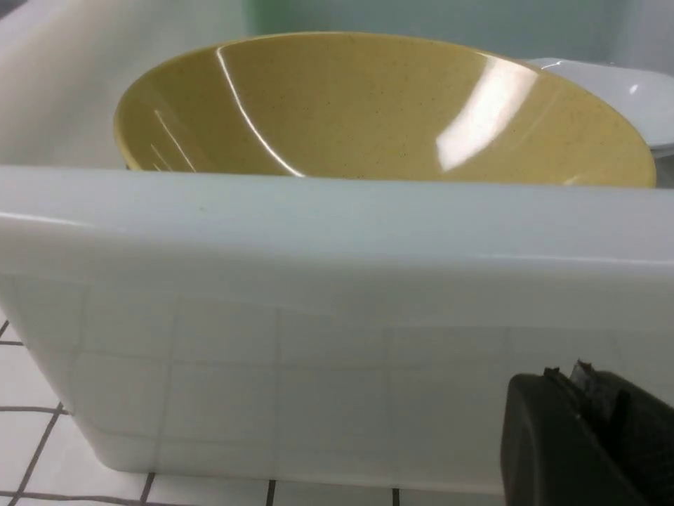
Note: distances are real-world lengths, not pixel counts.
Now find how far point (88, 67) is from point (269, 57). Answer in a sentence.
They're about 110 mm apart.
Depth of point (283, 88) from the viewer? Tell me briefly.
344 mm or so.
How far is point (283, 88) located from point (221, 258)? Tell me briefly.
Just about 229 mm.
